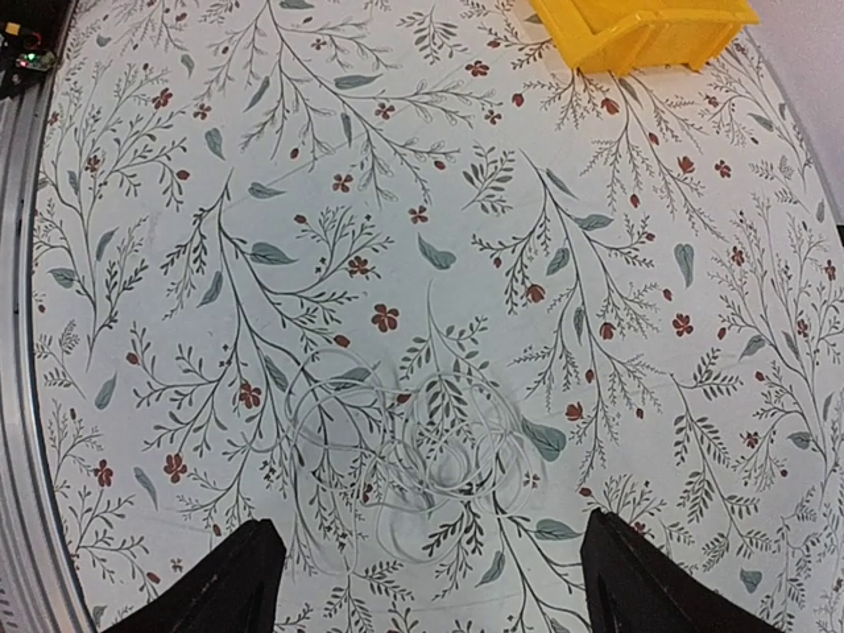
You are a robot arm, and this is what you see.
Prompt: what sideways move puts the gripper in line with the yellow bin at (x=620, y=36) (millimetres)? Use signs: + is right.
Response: 131

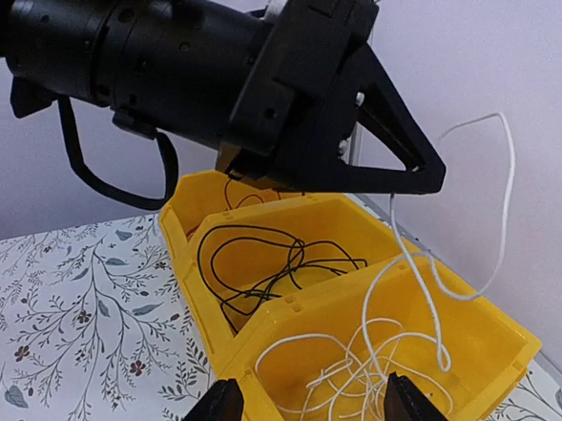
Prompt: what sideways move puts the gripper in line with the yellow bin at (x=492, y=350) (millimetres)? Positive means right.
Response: 128

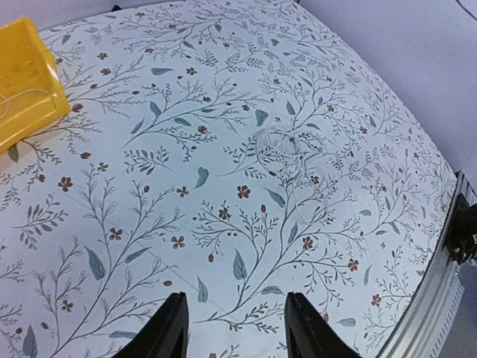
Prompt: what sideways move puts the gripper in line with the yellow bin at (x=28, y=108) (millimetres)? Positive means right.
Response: -222

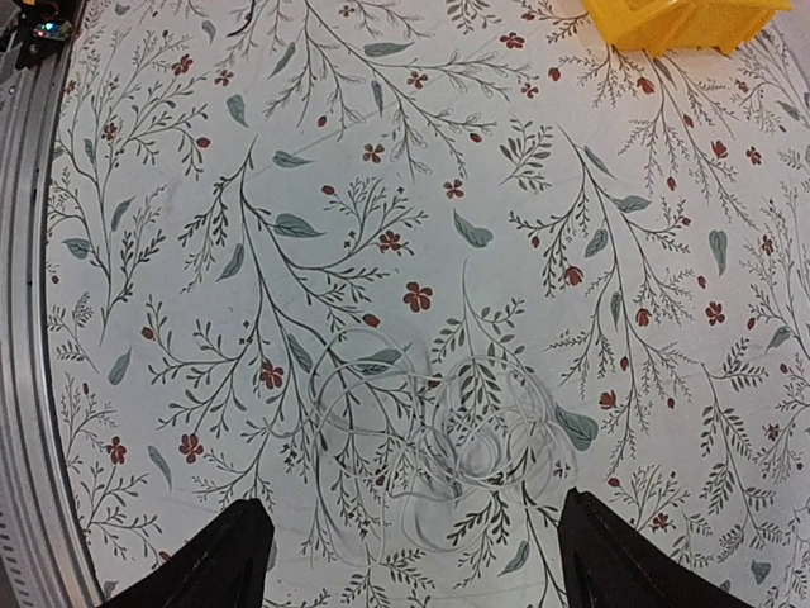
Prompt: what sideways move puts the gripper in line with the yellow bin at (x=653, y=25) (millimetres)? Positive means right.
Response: 168

